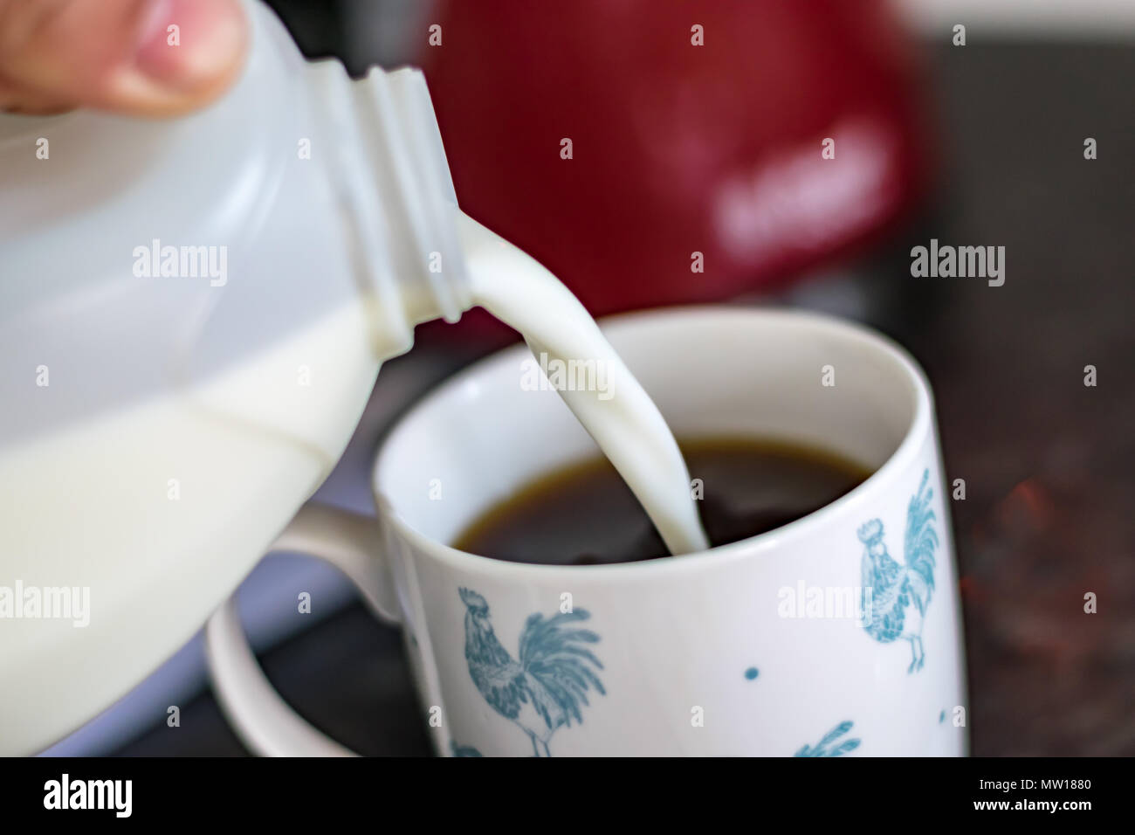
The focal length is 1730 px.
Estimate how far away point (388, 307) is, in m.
0.225
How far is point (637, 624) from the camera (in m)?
0.238
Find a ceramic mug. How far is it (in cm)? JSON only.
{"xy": [684, 619], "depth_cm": 23.7}
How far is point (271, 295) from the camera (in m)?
0.218
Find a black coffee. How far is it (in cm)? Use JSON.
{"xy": [628, 531], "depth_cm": 30.7}
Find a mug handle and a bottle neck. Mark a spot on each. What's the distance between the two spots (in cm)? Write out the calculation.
Mug handle: pixel (239, 659), depth ≈ 27.8 cm
Bottle neck: pixel (394, 199), depth ≈ 22.2 cm
Difference in the image plane ≈ 7.3 cm
Depth difference = 27.8 − 22.2 = 5.6 cm
Total distance = √(difference in the image plane² + depth difference²) = √(7.3² + 5.6²) = 9.2 cm
